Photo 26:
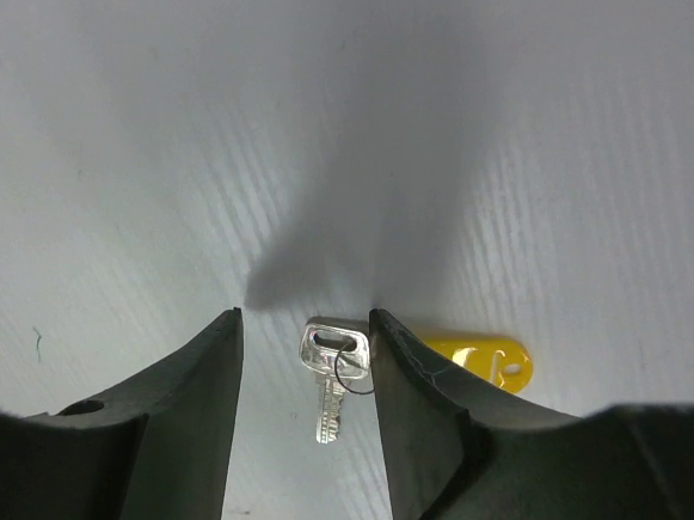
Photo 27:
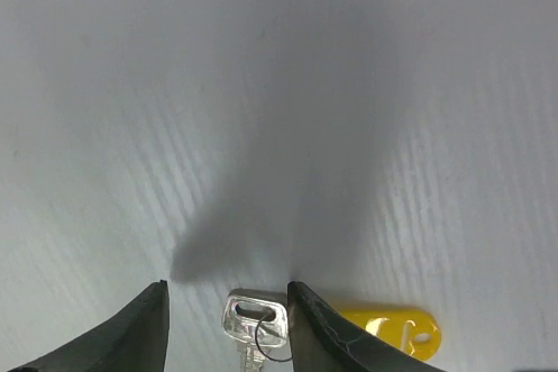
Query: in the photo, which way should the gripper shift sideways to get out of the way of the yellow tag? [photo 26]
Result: Left.
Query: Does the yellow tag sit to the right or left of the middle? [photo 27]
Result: Right.
